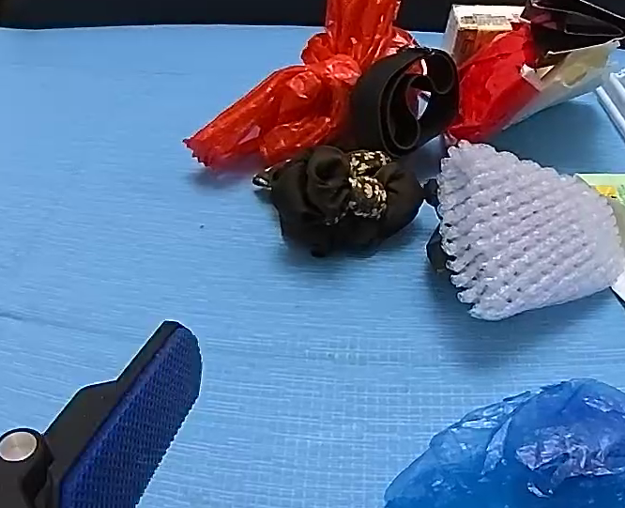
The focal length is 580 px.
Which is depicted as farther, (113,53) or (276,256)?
(113,53)

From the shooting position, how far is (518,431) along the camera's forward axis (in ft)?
0.535

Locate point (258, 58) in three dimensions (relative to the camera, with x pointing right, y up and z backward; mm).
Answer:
(-42, 137, -398)

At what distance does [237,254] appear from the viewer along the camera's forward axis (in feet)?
0.877

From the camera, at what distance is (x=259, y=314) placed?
24.4 centimetres

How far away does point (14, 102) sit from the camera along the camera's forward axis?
1.208ft

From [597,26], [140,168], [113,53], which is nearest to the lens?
[597,26]

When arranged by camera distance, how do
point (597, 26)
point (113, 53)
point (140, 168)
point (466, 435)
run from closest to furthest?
1. point (466, 435)
2. point (597, 26)
3. point (140, 168)
4. point (113, 53)

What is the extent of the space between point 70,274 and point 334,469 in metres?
0.151

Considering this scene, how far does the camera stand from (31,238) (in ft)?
0.906

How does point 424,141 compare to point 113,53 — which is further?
point 113,53

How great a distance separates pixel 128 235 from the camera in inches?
10.95

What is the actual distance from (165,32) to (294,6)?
107 mm

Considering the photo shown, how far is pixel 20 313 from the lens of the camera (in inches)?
9.58

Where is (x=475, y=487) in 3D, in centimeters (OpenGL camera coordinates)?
(4.5, -7.2, -16.0)

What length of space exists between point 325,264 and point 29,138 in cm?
21.8

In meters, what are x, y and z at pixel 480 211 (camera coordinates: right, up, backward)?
(0.059, 0.015, -0.198)

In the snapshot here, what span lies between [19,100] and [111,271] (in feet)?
0.644

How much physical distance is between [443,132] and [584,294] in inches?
4.55

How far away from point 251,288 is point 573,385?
13.9cm

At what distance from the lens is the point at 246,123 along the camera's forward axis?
28.8cm

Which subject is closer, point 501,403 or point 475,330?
point 501,403

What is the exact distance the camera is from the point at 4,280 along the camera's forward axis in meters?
0.257
